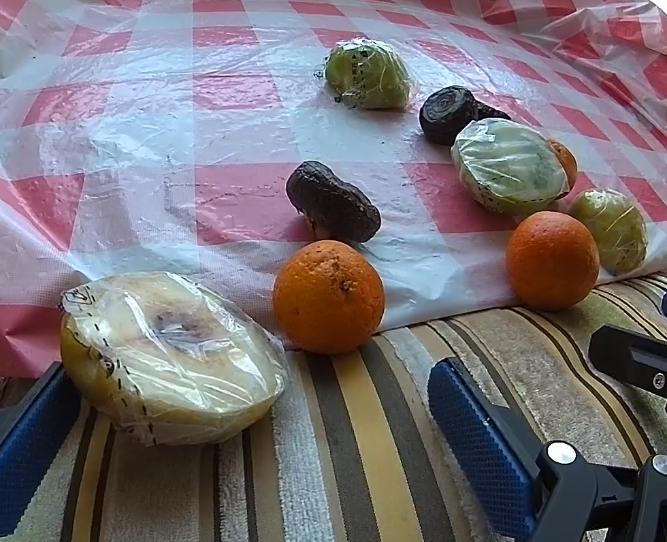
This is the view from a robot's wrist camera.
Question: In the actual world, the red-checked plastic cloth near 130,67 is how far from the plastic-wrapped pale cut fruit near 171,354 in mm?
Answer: around 258 millimetres

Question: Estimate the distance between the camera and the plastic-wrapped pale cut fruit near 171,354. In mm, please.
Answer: around 100 millimetres

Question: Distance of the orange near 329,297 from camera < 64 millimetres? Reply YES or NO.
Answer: NO

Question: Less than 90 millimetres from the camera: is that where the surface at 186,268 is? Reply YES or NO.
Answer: NO

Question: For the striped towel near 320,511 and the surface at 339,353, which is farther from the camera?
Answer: the surface at 339,353

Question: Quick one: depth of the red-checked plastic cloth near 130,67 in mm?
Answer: around 259 millimetres

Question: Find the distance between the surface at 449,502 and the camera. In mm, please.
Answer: around 98 millimetres

